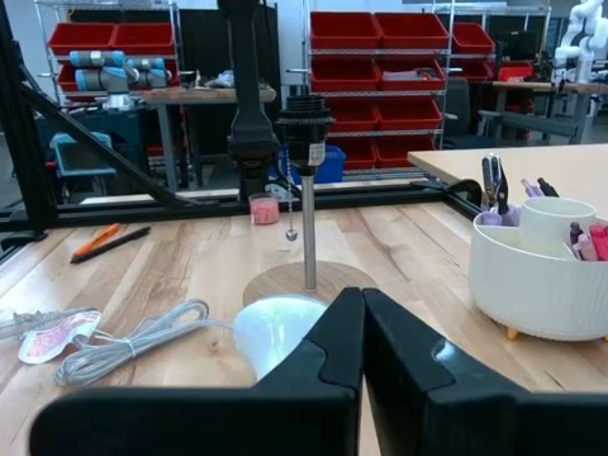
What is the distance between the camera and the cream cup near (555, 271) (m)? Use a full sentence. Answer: The cream cup near (555, 271) has a depth from the camera of 0.33 metres.
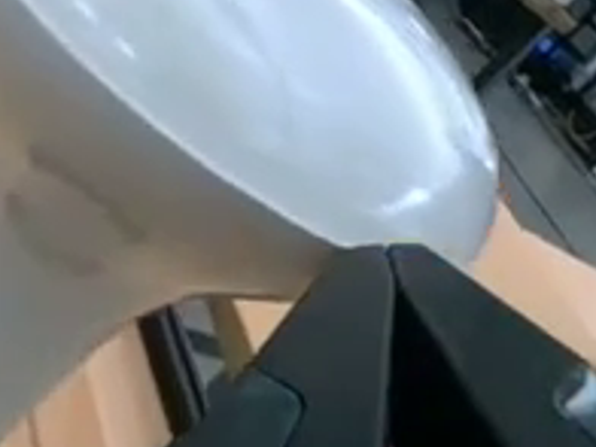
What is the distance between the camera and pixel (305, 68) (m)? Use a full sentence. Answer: Pixel (305, 68) has a depth from the camera of 0.12 metres.
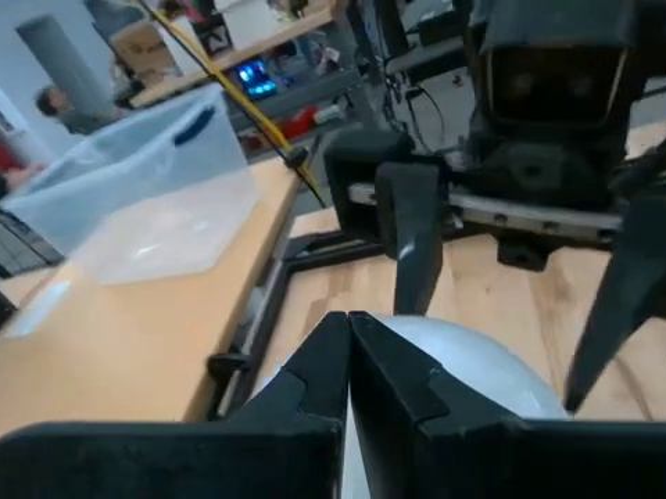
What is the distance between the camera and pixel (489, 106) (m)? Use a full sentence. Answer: Pixel (489, 106) has a depth from the camera of 0.20 metres.
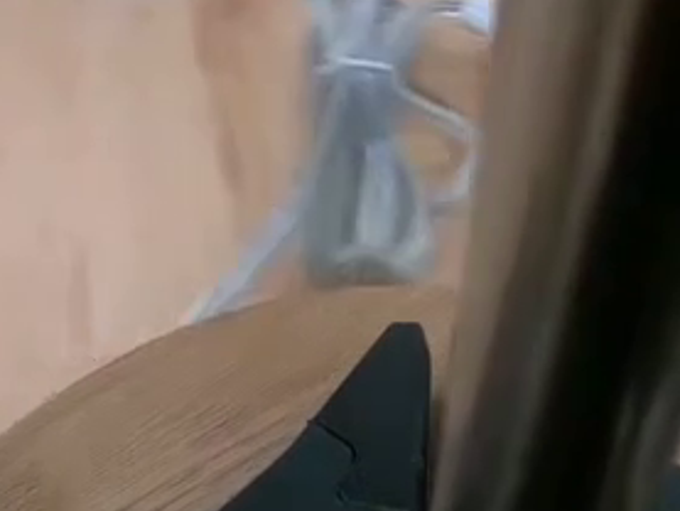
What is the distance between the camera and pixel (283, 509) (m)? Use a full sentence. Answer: Pixel (283, 509) has a depth from the camera of 0.06 metres.
